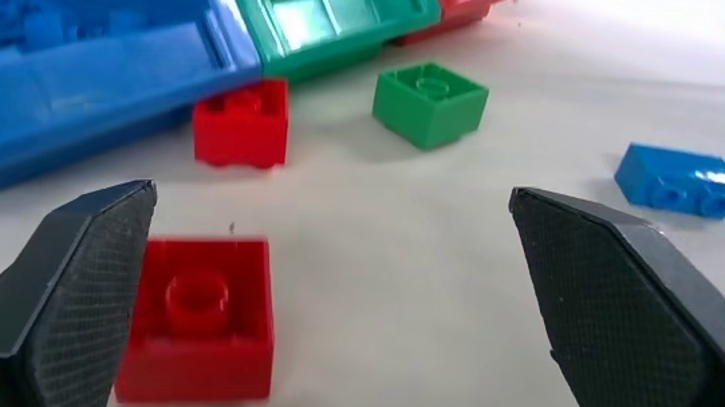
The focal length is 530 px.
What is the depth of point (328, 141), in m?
0.21
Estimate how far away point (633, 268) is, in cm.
6.9
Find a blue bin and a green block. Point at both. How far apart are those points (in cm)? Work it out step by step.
Blue bin: pixel (55, 16), depth ≈ 22.5 cm
Green block: pixel (430, 106), depth ≈ 20.5 cm
Gap across the image ≈ 16.0 cm
Depth gap = 22.5 - 20.5 = 2.0 cm
Total distance = √(gap across the image² + depth gap²) = √(16.0² + 2.0²) = 16.1 cm
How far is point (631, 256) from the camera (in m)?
0.07
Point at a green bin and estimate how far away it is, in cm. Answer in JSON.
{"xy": [318, 14], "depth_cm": 22.4}
